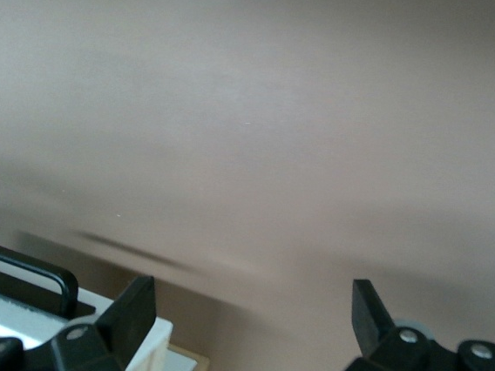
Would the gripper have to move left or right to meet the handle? Left
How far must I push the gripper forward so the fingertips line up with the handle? ~0.119 m
